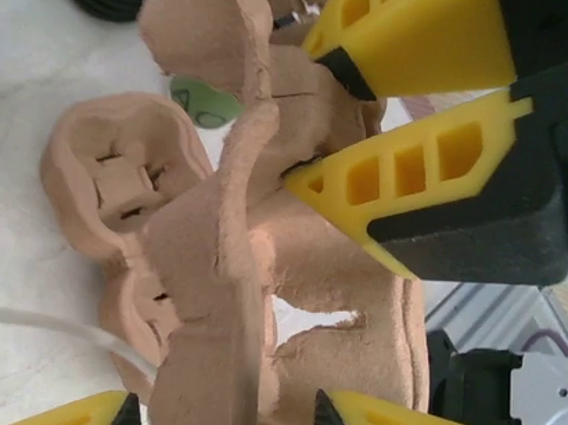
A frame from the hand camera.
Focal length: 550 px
Query: What is the depth value of the carrier located at 204,240 (cm)?
Result: 10.4
Query: Depth-wise, the point at 67,177 or the point at 216,334: which comes first?
Result: point at 216,334
Query: Checking: how far is the point at 184,367 from my camera right now (cm)?
Result: 12.1
